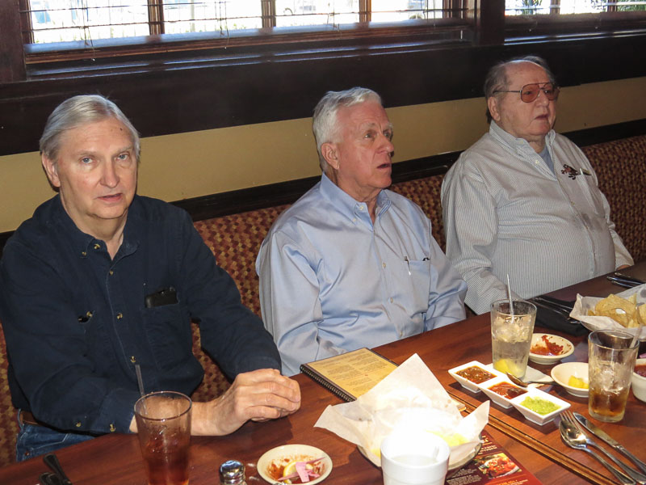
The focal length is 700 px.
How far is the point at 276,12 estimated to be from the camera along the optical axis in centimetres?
277

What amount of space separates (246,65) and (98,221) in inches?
39.5

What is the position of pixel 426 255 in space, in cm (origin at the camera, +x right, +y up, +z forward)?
(37, -5, 249)

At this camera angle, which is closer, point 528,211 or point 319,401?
point 319,401

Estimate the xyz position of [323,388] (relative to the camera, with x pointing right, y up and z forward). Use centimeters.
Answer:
(0, -33, 158)

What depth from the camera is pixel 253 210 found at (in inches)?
103

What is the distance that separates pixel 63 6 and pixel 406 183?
1.49m

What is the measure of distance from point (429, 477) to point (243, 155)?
1.85 m

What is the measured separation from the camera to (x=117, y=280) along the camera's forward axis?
1879mm

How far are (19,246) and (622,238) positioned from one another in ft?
9.88

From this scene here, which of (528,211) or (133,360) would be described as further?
(528,211)

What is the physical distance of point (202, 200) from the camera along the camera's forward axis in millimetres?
2576

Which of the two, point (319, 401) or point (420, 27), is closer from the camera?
point (319, 401)

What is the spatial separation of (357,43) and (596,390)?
6.41ft

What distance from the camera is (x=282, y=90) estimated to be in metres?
2.71

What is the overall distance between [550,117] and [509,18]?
2.40ft

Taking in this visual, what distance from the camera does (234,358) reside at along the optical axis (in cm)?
191

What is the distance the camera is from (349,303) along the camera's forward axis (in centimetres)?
229

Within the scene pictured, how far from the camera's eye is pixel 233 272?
2449 millimetres

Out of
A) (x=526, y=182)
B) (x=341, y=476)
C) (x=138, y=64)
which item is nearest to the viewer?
(x=341, y=476)

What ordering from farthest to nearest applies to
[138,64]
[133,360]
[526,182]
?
[526,182] → [138,64] → [133,360]

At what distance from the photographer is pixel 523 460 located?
51.5 inches

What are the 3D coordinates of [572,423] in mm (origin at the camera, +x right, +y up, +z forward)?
(505, -365, 1413)
